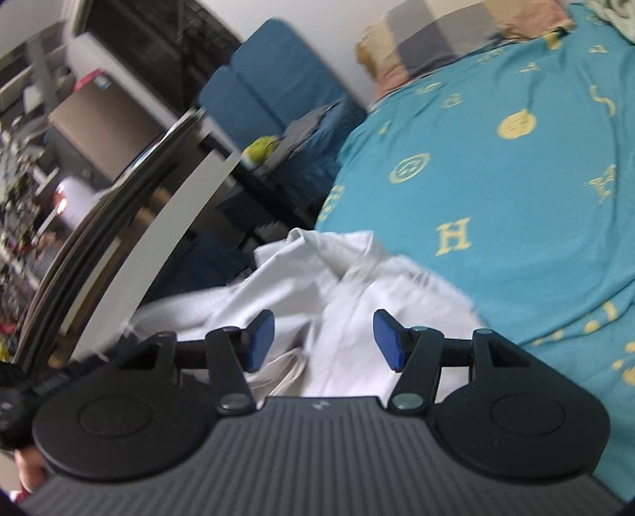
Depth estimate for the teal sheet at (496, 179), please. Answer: ~0.34 m
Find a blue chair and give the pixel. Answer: (270, 91)
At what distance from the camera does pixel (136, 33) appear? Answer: ~1.30 m
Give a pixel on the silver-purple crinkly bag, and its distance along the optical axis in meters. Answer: Silver-purple crinkly bag not found
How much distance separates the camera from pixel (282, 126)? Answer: ~1.41 m
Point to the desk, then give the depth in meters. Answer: (173, 222), 0.69 m
